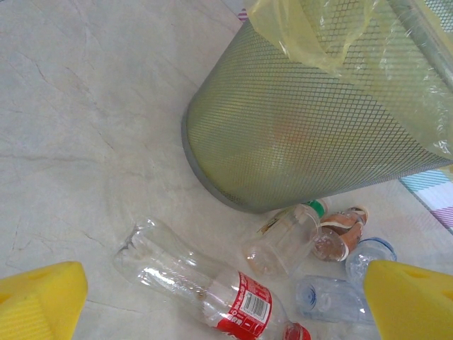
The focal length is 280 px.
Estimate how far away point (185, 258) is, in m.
0.316
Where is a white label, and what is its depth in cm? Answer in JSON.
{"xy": [253, 306], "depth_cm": 27.5}
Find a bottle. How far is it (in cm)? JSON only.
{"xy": [219, 295], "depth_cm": 27.9}
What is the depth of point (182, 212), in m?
0.338
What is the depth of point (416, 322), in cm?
7.0
